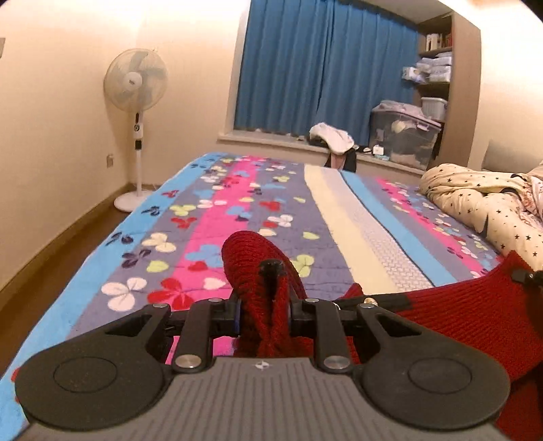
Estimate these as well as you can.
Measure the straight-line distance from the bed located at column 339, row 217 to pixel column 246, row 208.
27.3 cm
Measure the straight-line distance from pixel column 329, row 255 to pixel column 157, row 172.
169.4 cm
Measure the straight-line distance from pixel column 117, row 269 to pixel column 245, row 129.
225.6 cm
